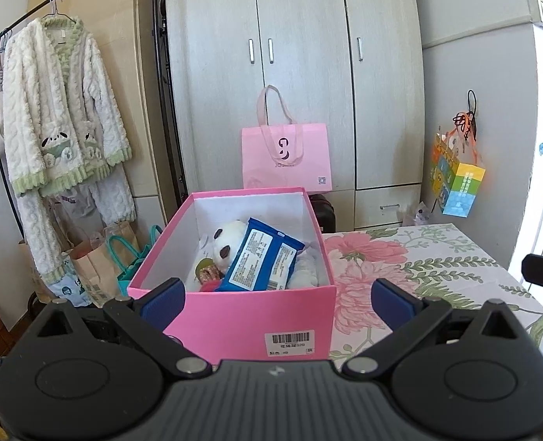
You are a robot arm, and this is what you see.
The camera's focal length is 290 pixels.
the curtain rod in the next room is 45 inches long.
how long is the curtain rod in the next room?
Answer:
45 inches
When you look at this photo, can you tell me which of the two, the spot @ (x=227, y=240) or the point at (x=143, y=44), is positioned farther away from the camera that took it?
Answer:
the point at (x=143, y=44)
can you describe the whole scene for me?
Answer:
a pink box with a white inside sits on a table with a floral cover, and it has a few items in it including a blue and white package. behind it are tall pale cabinets with a pink bag hanging on them, and there are light-coloured clothes on a hanger to the left. black gripper parts fill the bottom of the view.
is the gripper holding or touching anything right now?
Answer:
no, the black gripper doesn't seem to be holding anything.
What is the direct line distance between the spot @ (x=227, y=240) and the pink box @ (x=255, y=319)?
Answer:
14.4 centimeters
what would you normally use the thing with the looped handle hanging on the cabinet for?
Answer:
carrying things around
